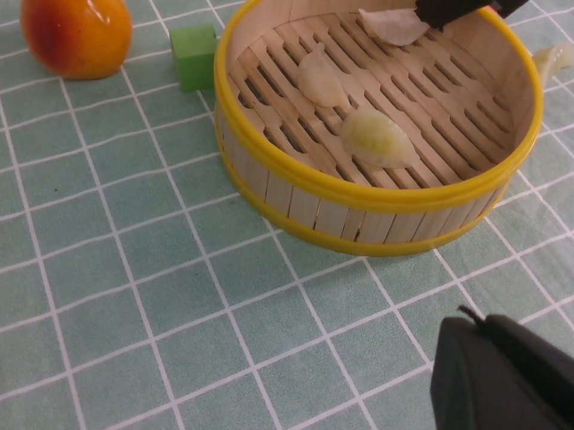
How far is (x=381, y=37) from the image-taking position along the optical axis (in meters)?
0.436

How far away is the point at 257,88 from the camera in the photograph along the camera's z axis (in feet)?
1.340

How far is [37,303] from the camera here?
0.323 m

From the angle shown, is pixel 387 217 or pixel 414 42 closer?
pixel 387 217

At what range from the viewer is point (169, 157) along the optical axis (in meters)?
0.395

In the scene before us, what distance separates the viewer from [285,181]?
12.83 inches

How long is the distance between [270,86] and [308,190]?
0.423ft

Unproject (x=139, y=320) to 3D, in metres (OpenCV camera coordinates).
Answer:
(-0.089, 0.064, 0.322)

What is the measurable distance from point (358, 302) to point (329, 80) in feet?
0.531

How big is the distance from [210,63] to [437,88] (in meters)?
0.175

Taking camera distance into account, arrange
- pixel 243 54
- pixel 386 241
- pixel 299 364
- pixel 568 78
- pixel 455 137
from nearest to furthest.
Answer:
pixel 299 364 → pixel 386 241 → pixel 455 137 → pixel 243 54 → pixel 568 78

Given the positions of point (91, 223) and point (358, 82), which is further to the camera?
point (358, 82)

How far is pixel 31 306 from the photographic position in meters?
0.321

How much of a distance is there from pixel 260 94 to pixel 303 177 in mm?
118

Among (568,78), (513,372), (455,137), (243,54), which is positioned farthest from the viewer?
(568,78)

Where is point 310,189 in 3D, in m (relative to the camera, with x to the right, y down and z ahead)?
(0.014, -0.015, 0.318)

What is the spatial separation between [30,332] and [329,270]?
186 millimetres

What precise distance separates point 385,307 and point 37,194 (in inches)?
9.67

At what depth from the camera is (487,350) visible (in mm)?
97

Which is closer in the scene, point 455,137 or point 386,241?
point 386,241

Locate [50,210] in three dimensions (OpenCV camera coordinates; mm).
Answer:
(-160, -3, 361)

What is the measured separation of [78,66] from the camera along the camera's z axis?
0.404 m

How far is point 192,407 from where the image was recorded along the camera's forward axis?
11.68 inches
